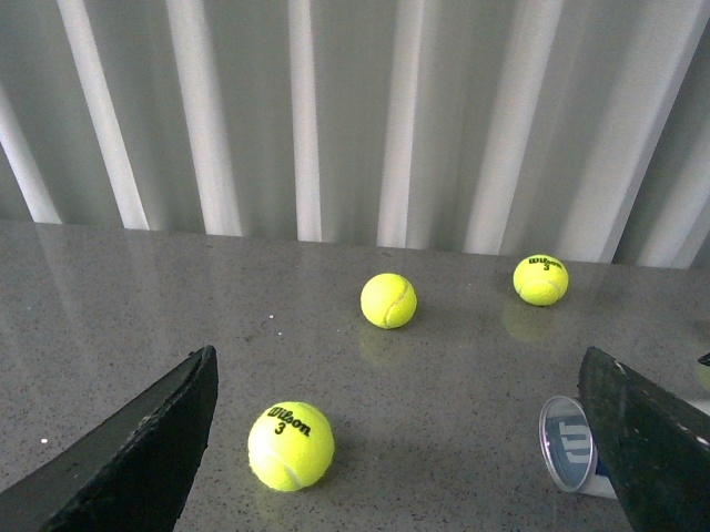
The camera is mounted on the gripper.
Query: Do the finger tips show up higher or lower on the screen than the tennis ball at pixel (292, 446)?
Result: The finger tips are higher in the picture.
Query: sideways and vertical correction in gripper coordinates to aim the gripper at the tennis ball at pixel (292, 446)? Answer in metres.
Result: You'd move 0.055 m left and 0.207 m down.
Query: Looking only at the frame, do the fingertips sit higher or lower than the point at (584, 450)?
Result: The fingertips are higher in the frame.
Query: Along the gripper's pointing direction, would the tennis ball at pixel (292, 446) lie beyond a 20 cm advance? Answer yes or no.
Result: no
